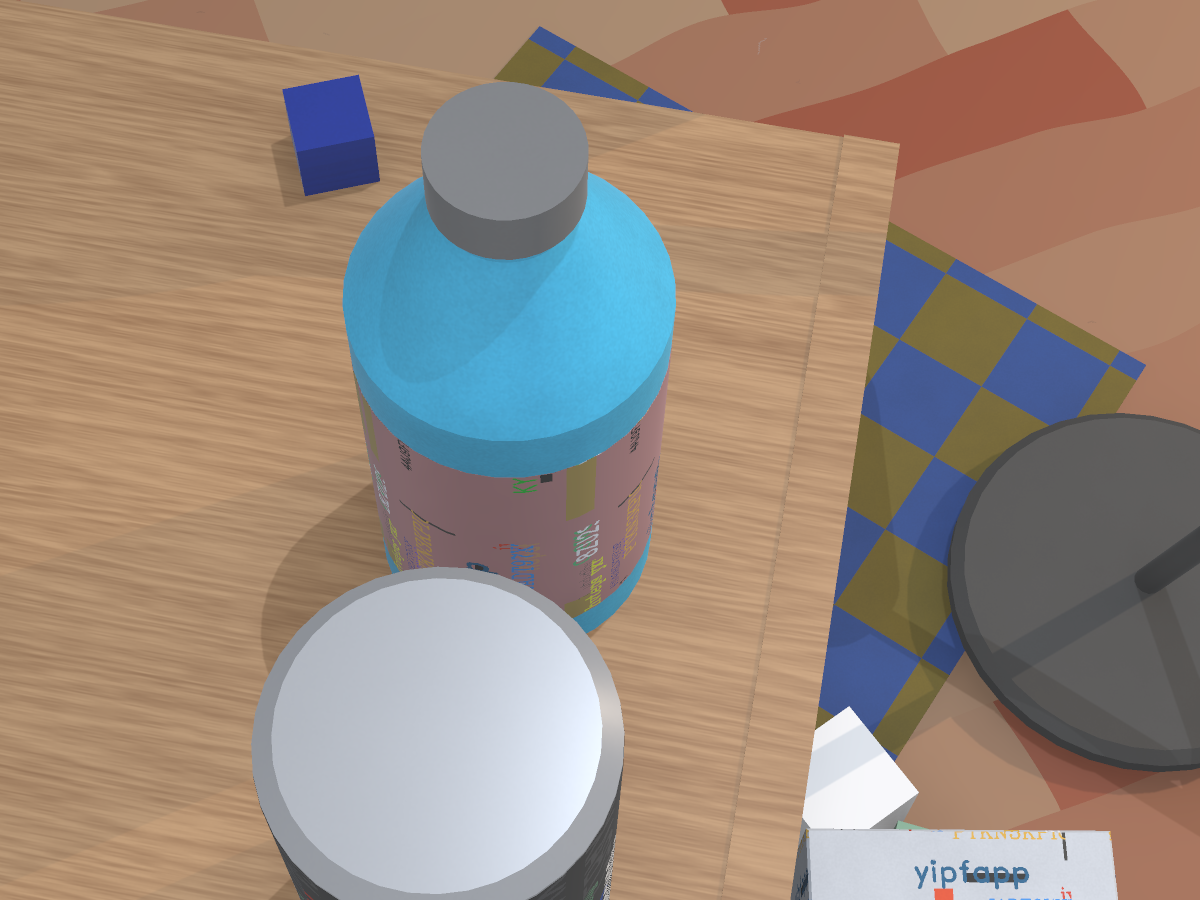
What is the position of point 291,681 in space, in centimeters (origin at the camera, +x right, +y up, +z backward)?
(-5.5, -4.1, -36.1)

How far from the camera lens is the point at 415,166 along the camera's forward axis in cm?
55.7

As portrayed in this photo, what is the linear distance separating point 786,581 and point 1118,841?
378mm

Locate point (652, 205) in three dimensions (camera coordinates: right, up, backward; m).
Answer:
(0.014, 0.066, -0.553)

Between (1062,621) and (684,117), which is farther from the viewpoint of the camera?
(1062,621)

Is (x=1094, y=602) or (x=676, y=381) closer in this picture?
(x=676, y=381)

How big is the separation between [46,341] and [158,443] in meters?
0.04

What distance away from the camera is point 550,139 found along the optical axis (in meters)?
0.37

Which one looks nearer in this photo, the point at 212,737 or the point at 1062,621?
the point at 212,737

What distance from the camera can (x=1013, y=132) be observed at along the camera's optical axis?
3.205ft

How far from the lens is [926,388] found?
2.992 feet

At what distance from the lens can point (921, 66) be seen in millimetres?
993

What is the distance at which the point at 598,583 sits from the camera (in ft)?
1.55

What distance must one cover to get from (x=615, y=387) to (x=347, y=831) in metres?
0.10

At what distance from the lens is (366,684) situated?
36.1 centimetres

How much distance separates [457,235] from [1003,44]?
0.69m

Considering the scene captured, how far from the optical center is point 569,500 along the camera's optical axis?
0.42 meters
